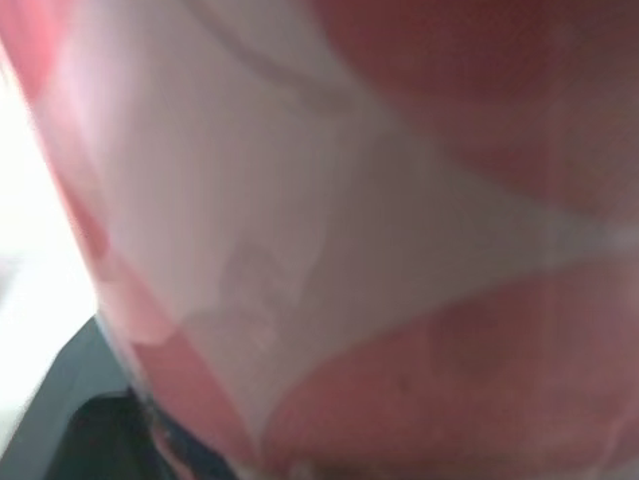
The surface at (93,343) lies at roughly 3 inches from the camera.
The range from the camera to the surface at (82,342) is 3 inches.
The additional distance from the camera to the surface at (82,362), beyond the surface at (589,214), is 1 inch.
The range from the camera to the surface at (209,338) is 2 inches.
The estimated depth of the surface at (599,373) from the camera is 2 inches.
